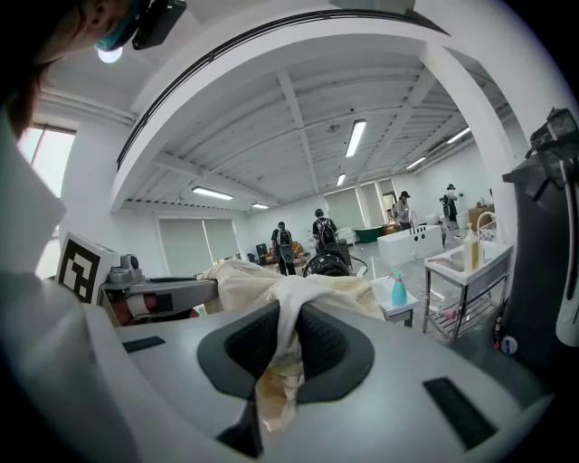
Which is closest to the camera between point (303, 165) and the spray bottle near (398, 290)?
The spray bottle near (398, 290).
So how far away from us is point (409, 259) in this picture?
2.41 meters.
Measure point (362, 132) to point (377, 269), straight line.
2.76 meters.
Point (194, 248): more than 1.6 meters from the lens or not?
Yes.
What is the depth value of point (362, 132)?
1.75 meters.
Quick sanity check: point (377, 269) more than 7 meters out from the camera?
No.
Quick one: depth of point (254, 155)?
2.39 meters.
